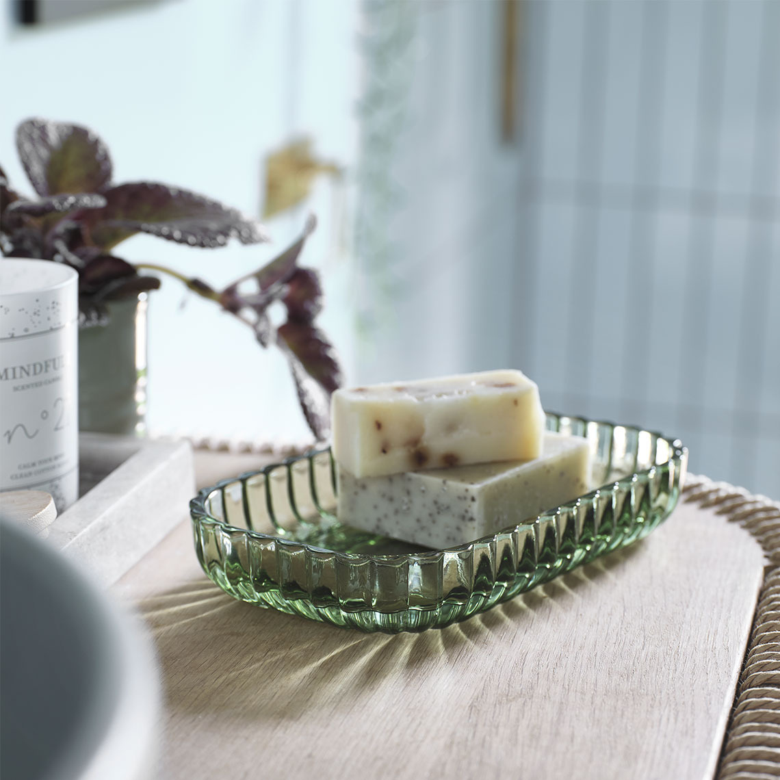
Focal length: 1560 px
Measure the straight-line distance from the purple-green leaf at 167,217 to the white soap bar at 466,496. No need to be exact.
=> 162 mm
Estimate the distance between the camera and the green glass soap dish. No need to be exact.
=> 518 mm
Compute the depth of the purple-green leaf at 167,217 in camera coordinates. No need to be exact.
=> 603 mm
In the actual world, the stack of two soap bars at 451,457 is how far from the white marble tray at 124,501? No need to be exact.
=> 122 mm
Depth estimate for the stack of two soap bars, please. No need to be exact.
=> 570 mm
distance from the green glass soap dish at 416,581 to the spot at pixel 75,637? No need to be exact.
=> 199 mm
